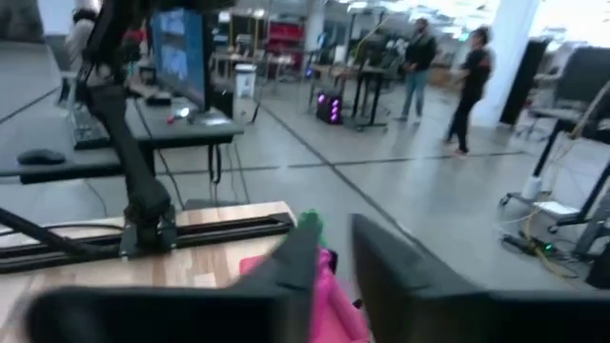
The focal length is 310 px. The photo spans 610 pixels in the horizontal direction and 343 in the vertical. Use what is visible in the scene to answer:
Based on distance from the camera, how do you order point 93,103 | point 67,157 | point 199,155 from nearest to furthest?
1. point 93,103
2. point 67,157
3. point 199,155

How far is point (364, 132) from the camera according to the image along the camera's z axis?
5.178 m

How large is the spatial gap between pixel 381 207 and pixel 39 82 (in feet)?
17.018

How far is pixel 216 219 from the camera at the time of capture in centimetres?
91.4

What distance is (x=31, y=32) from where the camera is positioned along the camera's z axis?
4482mm

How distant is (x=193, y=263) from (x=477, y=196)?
138.05 inches

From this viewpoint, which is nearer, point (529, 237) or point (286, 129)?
point (529, 237)

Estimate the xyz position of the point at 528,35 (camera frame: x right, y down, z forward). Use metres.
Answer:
(3.671, -2.286, 5.048)

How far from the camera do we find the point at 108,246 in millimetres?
733

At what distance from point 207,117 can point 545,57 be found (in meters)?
6.055

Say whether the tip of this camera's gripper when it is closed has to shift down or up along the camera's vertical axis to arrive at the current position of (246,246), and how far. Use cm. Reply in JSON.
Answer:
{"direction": "down", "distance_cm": 17.6}

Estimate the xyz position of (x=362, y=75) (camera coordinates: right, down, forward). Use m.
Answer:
(0.923, -1.615, 5.072)

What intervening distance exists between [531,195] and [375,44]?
3.073m

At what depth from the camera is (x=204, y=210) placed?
0.946 meters

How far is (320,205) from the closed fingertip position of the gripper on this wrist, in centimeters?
277.3

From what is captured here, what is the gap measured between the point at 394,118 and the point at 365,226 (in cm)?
622.5

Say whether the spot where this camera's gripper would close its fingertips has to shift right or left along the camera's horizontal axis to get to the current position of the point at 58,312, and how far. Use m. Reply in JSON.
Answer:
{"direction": "left", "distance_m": 0.039}

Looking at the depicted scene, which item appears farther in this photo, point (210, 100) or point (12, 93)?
point (12, 93)

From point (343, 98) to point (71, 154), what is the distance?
17.089 feet

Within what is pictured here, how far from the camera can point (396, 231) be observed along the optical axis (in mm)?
2641

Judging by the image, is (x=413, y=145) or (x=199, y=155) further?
(x=413, y=145)

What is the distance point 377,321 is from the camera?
75 mm

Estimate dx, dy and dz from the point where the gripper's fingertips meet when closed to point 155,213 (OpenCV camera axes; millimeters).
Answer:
(-366, 76, 614)

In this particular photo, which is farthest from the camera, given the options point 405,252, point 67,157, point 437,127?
point 437,127

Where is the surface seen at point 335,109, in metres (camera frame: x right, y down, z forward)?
(0.486, -1.109, 5.289)

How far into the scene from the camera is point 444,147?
16.490 ft

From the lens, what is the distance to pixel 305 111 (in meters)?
5.903
